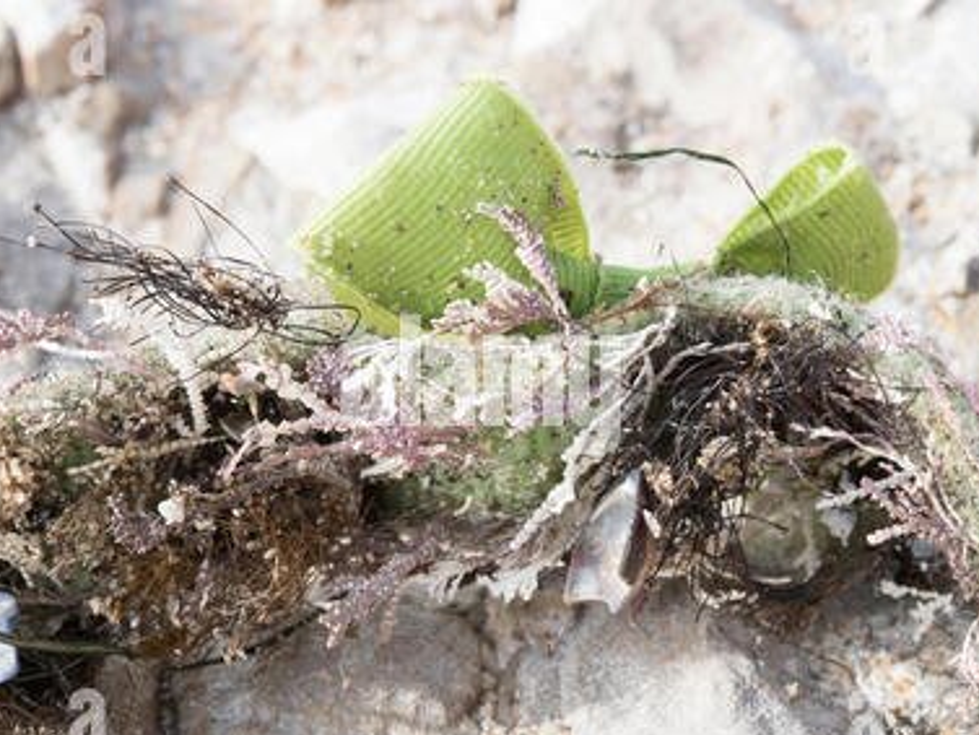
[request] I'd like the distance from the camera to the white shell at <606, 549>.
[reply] 321 millimeters
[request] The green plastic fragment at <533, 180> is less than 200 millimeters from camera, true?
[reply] No
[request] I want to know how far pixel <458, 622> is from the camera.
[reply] 357 millimeters
